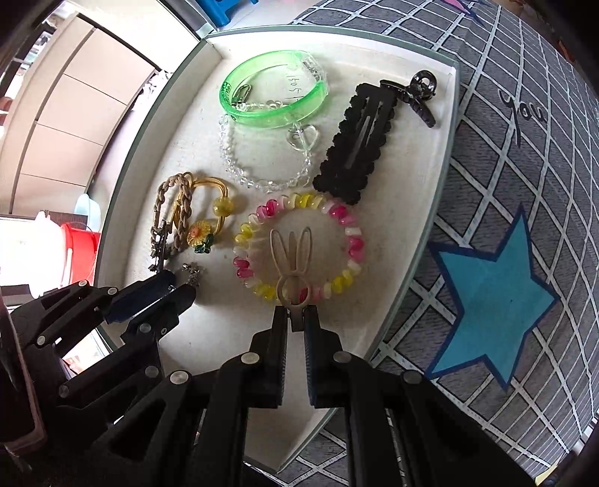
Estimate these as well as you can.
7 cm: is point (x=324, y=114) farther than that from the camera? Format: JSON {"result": true}
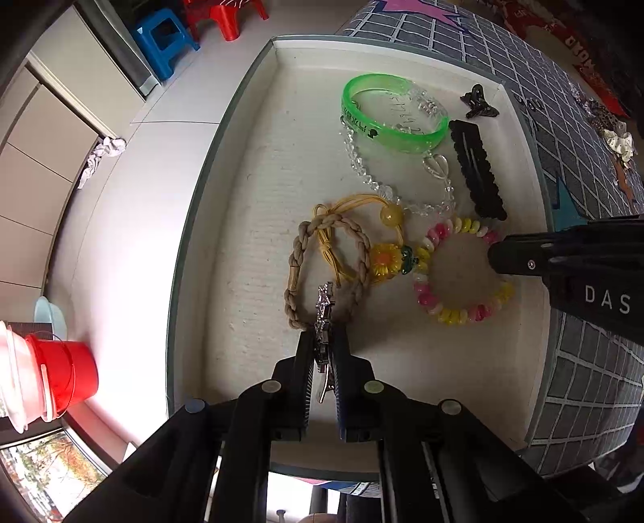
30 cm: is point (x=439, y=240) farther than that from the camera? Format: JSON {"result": false}
